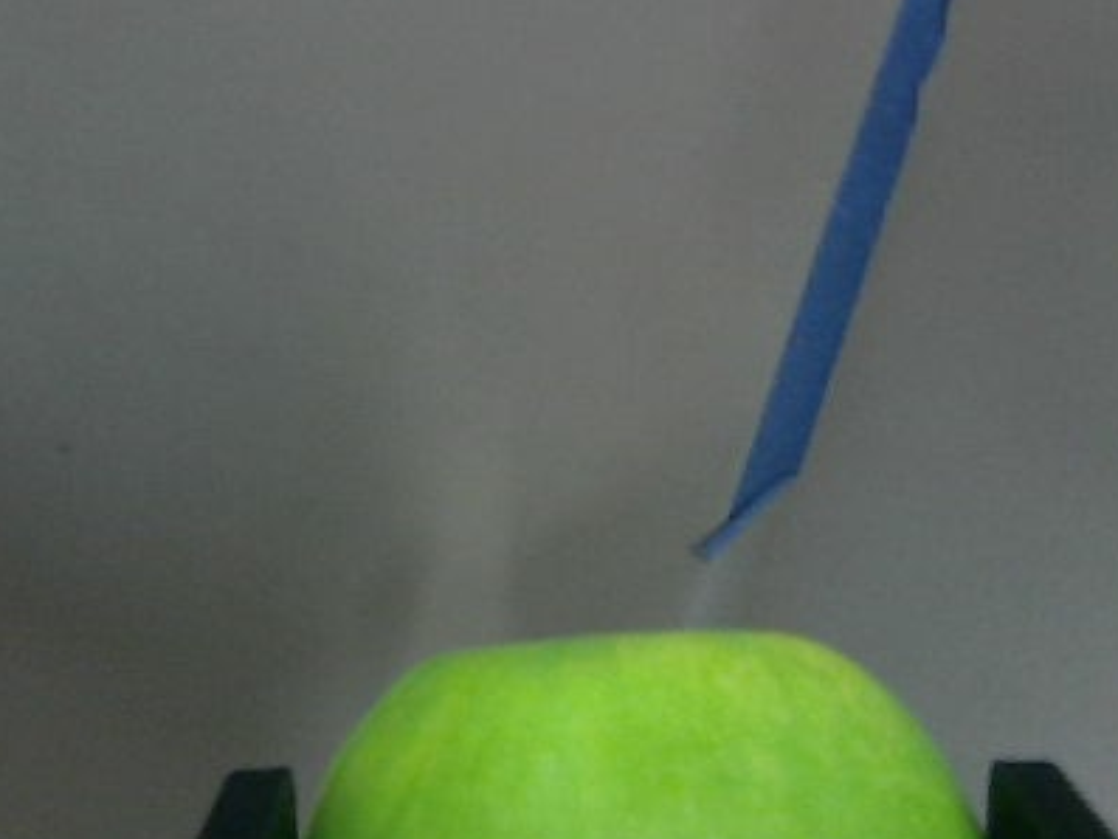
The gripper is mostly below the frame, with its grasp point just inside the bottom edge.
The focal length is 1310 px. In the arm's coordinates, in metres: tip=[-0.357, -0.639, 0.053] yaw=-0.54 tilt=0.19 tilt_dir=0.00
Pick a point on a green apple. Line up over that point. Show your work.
Green apple: pixel (685, 820)
Spot straight below the gripper: (635, 808)
Offset right in the image ≈ 0.001 m
Offset up in the image ≈ 0.005 m
Image right, in the arm's axes = (cos(yaw), sin(yaw)) = (cos(-0.54), sin(-0.54)) = (0.858, -0.514)
Image up, in the arm's axes = (-sin(yaw), cos(yaw)) = (0.514, 0.858)
Move = offset right × image right + offset up × image up = 0.001 × (0.858, -0.514) + 0.005 × (0.514, 0.858) = (0.003, 0.004) m
Goal = tip + move = (-0.357, -0.639) + (0.003, 0.004) = (-0.354, -0.635) m
Distance to move = √(0.003² + 0.004²) = 0.005 m
Lined up already (within 0.02 m)? 0.005 < 0.02, so yes
